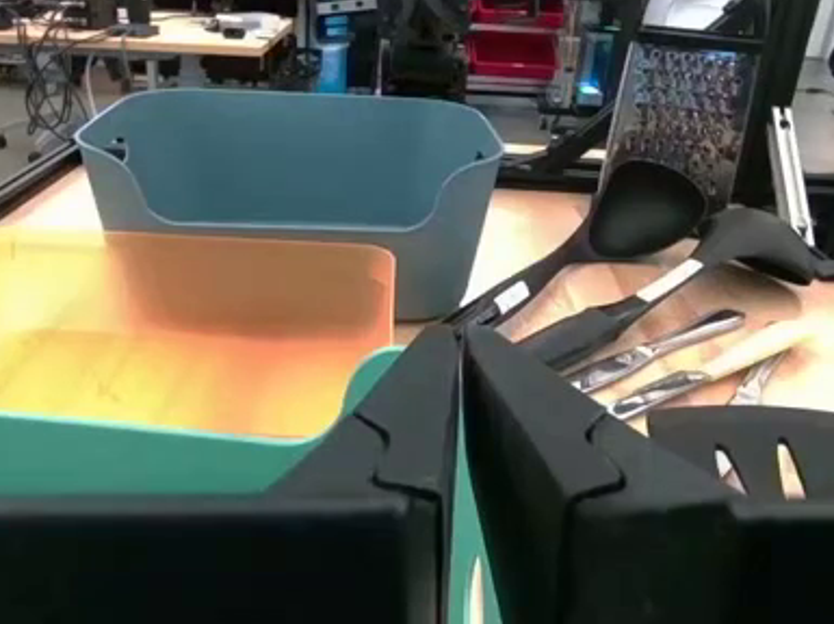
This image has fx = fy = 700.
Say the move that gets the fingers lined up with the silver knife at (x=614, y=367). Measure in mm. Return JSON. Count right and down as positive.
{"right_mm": 133, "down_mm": 180}
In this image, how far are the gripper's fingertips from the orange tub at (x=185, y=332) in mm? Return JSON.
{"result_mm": 391}
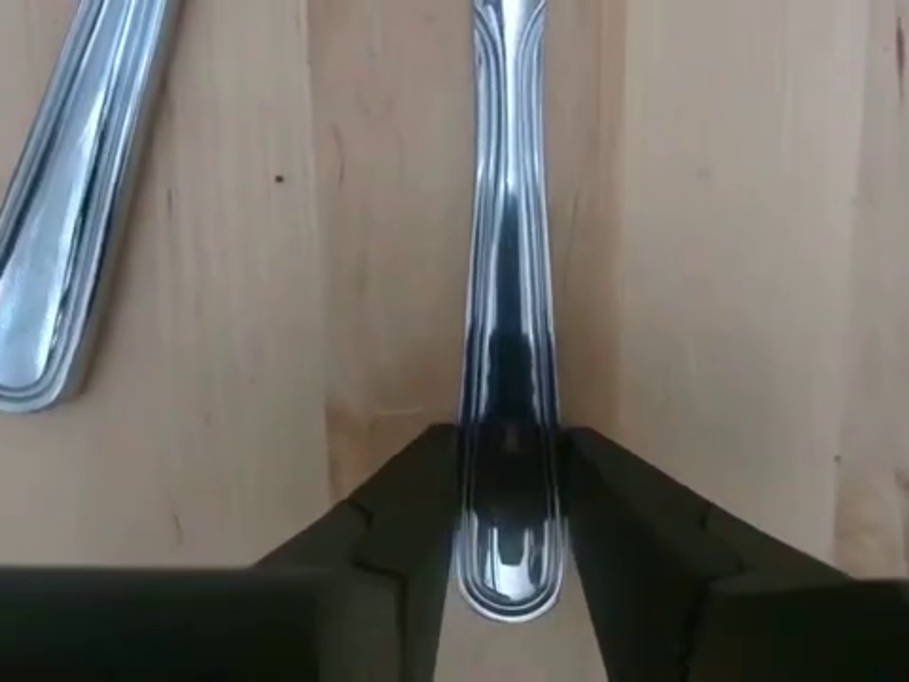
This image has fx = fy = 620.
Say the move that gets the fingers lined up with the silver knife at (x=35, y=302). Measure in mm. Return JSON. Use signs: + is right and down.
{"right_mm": -70, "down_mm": -31}
